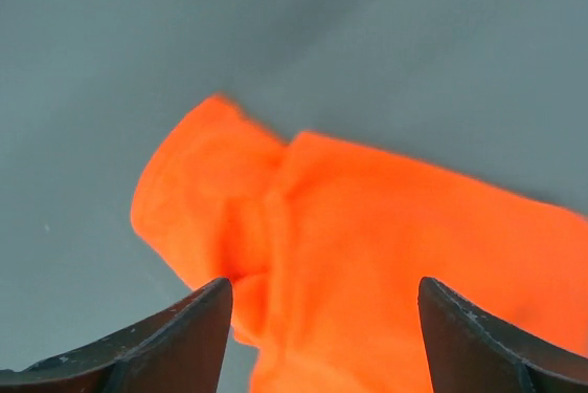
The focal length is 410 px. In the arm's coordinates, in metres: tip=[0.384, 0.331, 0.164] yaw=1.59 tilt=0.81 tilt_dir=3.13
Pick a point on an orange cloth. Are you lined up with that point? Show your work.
Orange cloth: pixel (324, 227)
Where the gripper would land if it went straight down: (320, 250)
Offset right in the image ≈ 0.002 m
Offset up in the image ≈ 0.014 m
Image right, in the arm's axes = (cos(yaw), sin(yaw)) = (cos(1.59), sin(1.59)) = (-0.019, 1.000)
Image up, in the arm's axes = (-sin(yaw), cos(yaw)) = (-1.000, -0.019)
Move = offset right × image right + offset up × image up = 0.002 × (-0.019, 1.000) + 0.014 × (-1.000, -0.019) = (-0.014, 0.002) m
Goal = tip + move = (0.384, 0.331) + (-0.014, 0.002) = (0.370, 0.333) m
Distance to move = √((-0.014)² + 0.002²) = 0.014 m
Lined up (within 0.02 m)? 0.014 < 0.02, so yes
